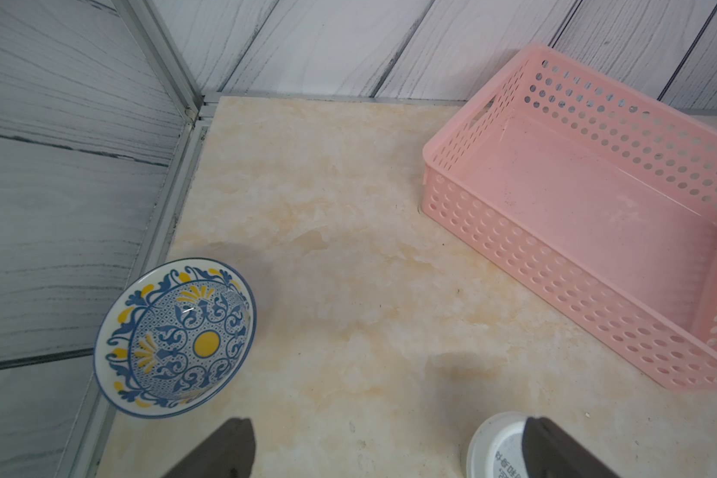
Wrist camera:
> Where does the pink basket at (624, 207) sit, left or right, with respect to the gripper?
right
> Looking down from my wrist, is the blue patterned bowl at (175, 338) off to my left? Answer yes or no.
yes
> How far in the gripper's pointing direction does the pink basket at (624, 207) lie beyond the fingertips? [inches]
about 11.3 in
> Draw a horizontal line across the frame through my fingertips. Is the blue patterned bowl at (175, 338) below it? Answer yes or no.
no
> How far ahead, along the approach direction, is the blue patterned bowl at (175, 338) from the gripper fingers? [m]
about 0.146 m
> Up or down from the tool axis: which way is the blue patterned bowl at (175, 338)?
down
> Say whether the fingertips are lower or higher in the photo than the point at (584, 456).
higher
